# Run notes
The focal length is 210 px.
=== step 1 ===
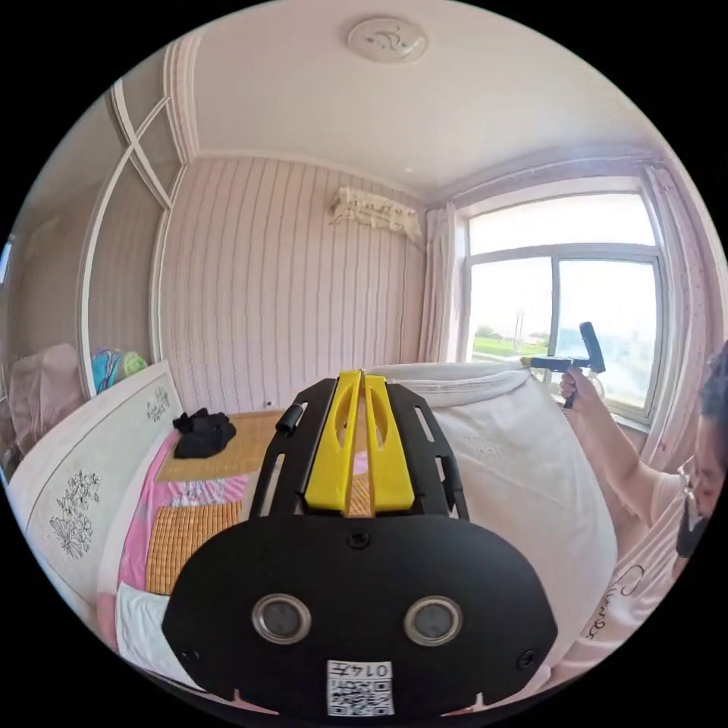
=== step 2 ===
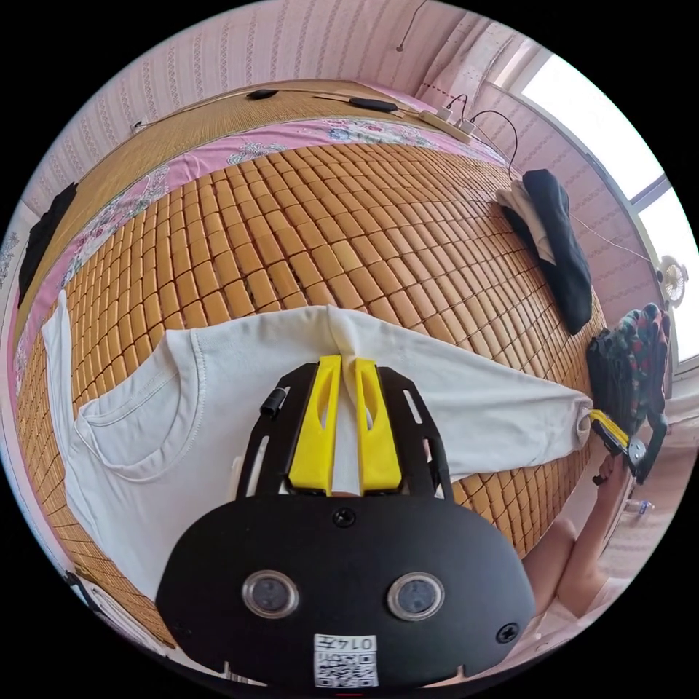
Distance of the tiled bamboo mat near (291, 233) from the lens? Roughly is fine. In camera coordinates, the tiled bamboo mat near (291, 233) has a depth of 0.2 metres.
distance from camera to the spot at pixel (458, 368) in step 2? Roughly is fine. Looking through the camera, the spot at pixel (458, 368) in step 2 is about 0.2 metres away.
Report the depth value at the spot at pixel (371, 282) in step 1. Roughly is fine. In camera coordinates, the spot at pixel (371, 282) in step 1 has a depth of 2.0 metres.
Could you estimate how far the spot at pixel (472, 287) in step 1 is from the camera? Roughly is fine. In camera coordinates, the spot at pixel (472, 287) in step 1 has a depth of 2.2 metres.
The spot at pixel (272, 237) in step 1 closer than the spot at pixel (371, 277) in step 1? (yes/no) Yes
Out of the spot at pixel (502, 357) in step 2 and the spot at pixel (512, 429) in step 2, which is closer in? Comparing how far the spot at pixel (502, 357) in step 2 and the spot at pixel (512, 429) in step 2 are from the camera, the nearer is the spot at pixel (512, 429) in step 2.
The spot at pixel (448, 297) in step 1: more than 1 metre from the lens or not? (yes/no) Yes
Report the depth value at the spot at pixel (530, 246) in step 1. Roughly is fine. The distance from the camera to the spot at pixel (530, 246) in step 1 comes out to 1.5 metres.
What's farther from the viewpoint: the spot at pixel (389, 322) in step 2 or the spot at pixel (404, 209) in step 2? Comparing the spot at pixel (389, 322) in step 2 with the spot at pixel (404, 209) in step 2, the object at greater depth is the spot at pixel (404, 209) in step 2.
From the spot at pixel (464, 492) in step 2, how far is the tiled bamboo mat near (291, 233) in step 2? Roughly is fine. The estimated distance from the tiled bamboo mat near (291, 233) in step 2 to the spot at pixel (464, 492) in step 2 is 0.4 metres.
